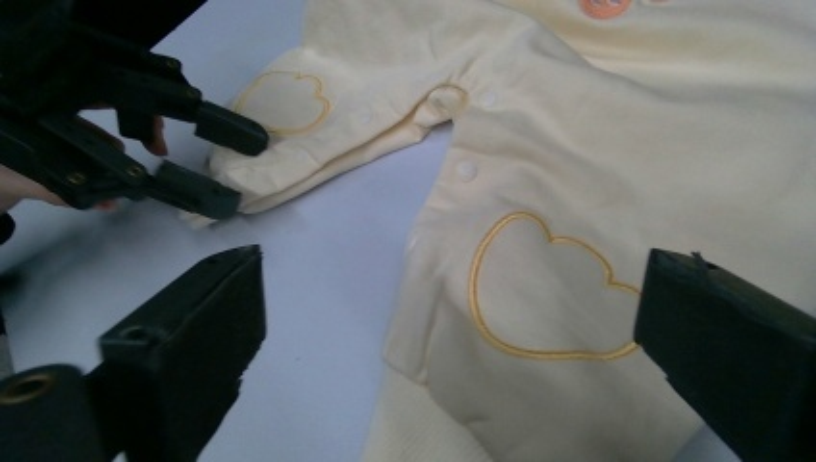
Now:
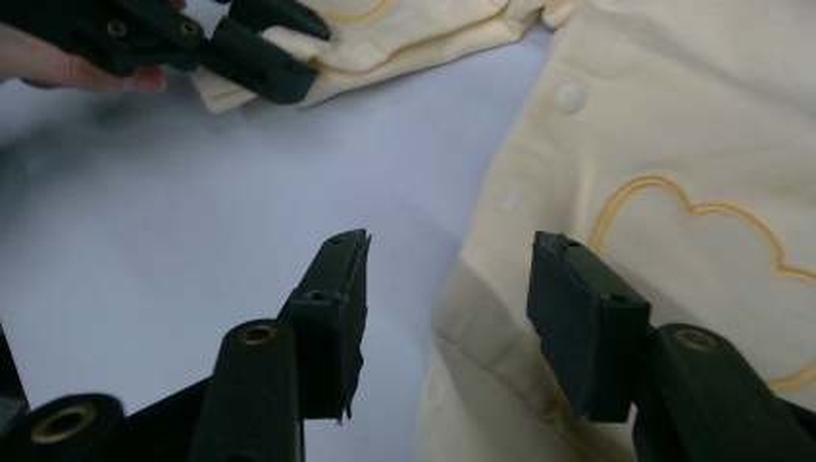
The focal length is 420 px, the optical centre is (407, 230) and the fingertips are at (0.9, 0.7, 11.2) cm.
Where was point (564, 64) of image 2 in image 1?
[460, 148]
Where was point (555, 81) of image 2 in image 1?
[454, 161]
